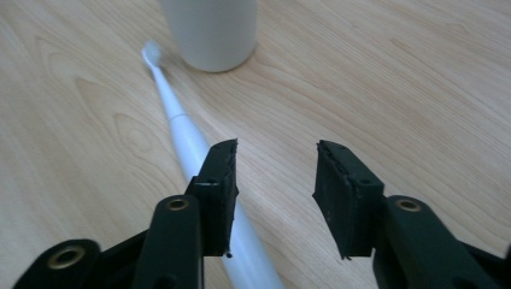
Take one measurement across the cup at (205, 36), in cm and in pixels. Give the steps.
True size ≈ 6.5 cm
Opposite edges: (172, 36), (254, 36)
Size in the image = 254 - 172 = 82 px
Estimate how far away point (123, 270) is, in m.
0.06
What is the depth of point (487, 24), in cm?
25.3
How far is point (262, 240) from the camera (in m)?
0.17
